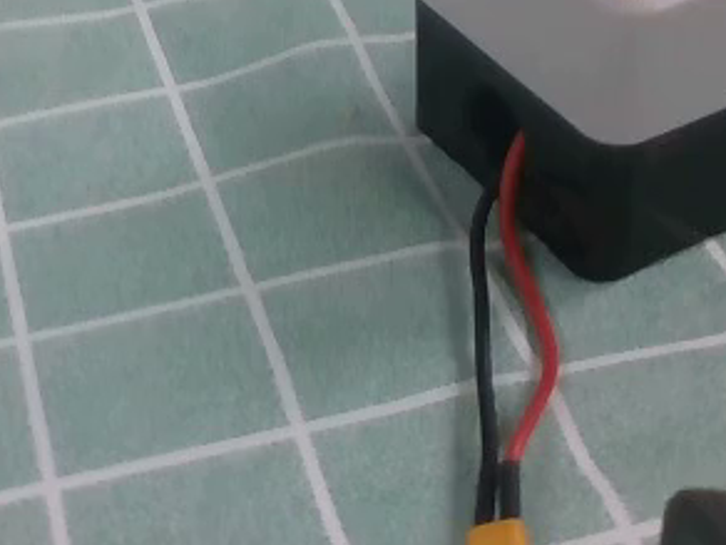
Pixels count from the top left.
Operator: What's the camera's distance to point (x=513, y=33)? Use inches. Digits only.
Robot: 11.9
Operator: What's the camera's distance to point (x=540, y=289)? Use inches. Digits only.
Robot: 12.5
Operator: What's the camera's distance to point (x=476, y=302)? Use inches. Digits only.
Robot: 12.4
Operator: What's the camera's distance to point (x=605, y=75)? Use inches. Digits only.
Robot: 11.3
